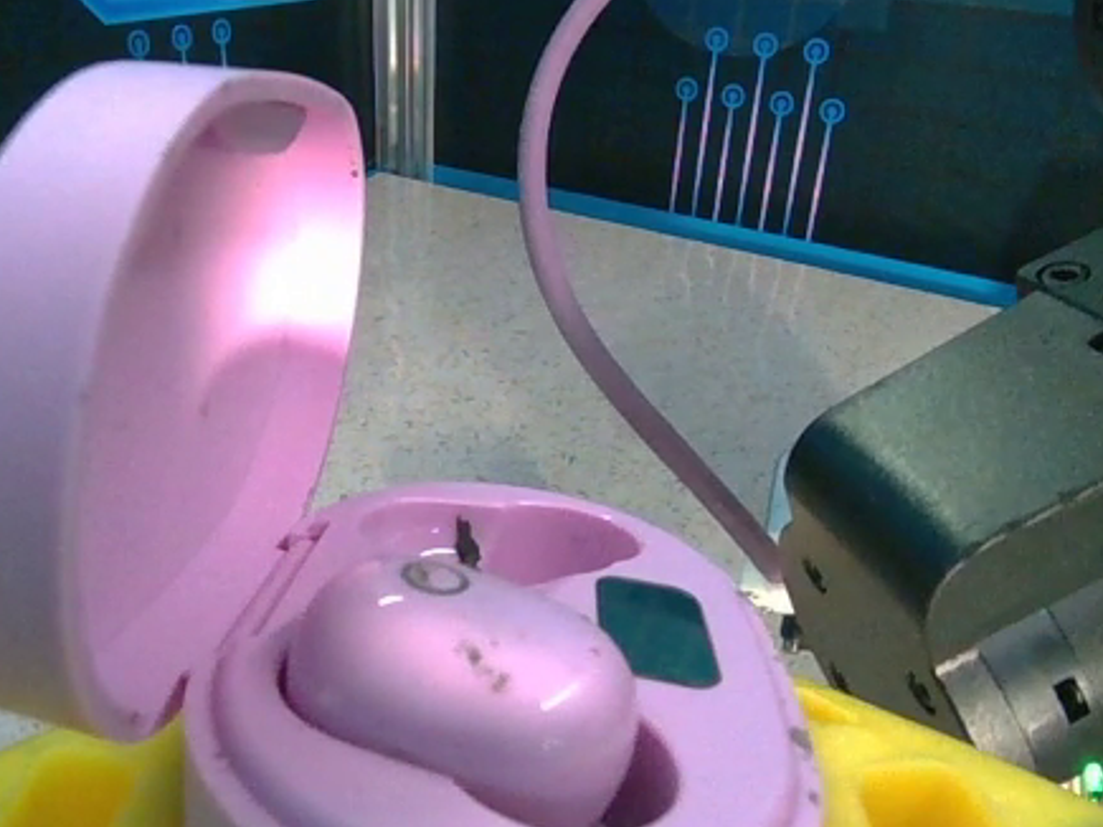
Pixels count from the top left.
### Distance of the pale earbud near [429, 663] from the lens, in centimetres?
~5.3 cm

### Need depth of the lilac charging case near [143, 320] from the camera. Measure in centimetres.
~6.7 cm

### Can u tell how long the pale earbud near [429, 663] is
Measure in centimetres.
~2.1 cm

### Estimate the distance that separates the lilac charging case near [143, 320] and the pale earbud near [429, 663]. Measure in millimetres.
~31 mm

